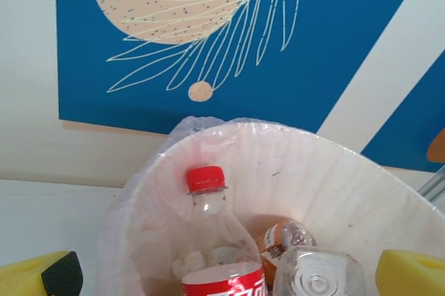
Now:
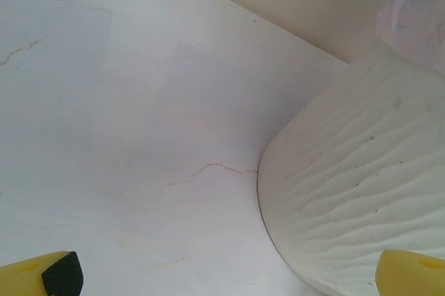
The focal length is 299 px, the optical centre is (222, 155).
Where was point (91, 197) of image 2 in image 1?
out of view
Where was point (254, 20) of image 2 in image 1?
[113, 195]
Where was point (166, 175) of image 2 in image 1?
out of view
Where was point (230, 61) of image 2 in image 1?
[85, 254]
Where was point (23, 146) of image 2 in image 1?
out of view
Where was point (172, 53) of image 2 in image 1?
hidden
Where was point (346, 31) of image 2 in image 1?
hidden
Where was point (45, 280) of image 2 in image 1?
on the gripper
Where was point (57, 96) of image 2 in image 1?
out of view
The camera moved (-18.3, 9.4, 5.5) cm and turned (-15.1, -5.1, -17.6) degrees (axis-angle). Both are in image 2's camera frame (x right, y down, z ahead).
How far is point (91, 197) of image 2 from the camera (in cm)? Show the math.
In image 1: out of view, so can't triangulate
Depth by eye ~ 25.0 cm
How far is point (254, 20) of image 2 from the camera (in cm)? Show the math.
In image 1: (113, 195)
Lens distortion: small
With the camera's turn undone = (113, 195) rotated by (15.1, 5.1, 17.6) degrees = (146, 86)
Shift in x = 146 - 254 = -108 px
Pixels from centre = 146 - 222 = -76 px
Depth = (focal length * move right - pixels from centre * move ahead) / shift = (299 * (-18.3) - (-76) * 5.5) / (-108) = (-5471.7 - (-418)) / (-108) = -5053.7 / (-108) = 46.8 cm
